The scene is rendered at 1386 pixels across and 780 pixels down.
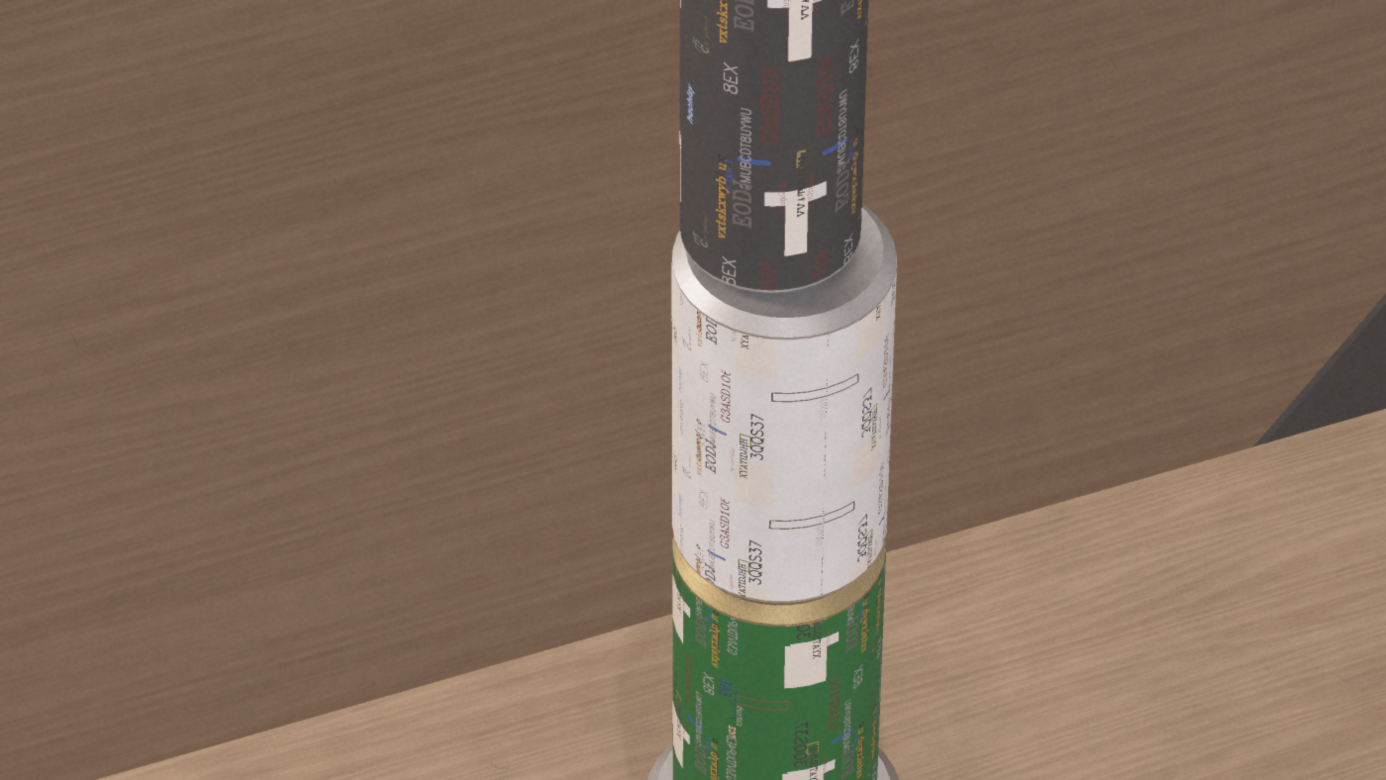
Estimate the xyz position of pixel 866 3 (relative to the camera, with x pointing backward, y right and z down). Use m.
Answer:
(-1.543, 0.049, -0.108)

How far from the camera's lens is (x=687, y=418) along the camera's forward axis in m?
1.64

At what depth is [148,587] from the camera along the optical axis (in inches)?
120.96

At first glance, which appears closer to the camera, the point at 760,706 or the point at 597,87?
the point at 760,706

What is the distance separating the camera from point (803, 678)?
66.88 inches

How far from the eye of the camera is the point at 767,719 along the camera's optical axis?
171.1cm

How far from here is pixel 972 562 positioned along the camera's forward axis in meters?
1.91

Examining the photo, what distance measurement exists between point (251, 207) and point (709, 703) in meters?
1.61

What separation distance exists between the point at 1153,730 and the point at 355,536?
4.246ft

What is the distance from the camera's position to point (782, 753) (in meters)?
1.72

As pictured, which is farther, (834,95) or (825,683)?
(825,683)

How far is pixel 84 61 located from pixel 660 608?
575 millimetres

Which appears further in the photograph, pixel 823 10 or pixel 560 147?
pixel 560 147

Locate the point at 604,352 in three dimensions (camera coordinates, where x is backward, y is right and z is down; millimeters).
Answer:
(-3203, -52, -22)

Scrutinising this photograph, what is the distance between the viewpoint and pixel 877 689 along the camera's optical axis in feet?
5.70

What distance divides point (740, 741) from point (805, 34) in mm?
287

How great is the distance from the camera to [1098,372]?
319.2 cm

